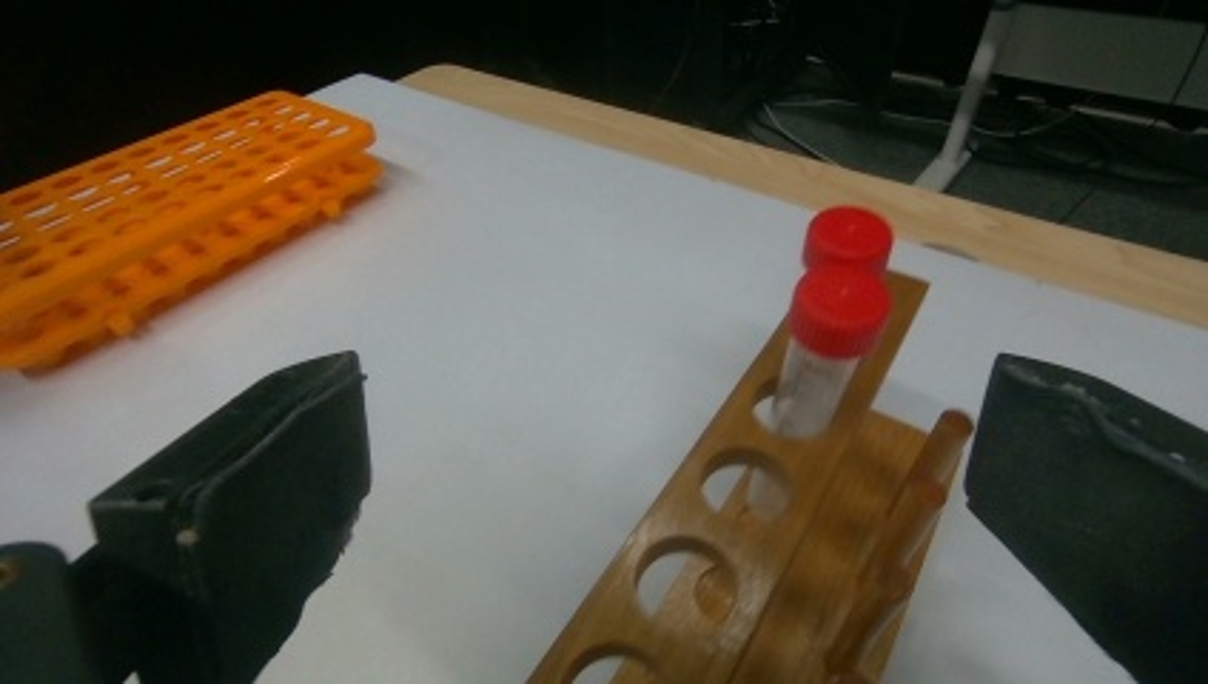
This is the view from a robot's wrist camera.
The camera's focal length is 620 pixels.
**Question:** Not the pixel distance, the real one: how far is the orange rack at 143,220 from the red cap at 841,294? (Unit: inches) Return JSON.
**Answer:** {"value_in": 15}

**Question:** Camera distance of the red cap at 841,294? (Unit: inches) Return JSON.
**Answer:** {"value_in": 5}

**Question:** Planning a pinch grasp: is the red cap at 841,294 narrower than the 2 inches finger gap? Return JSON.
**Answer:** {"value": true}

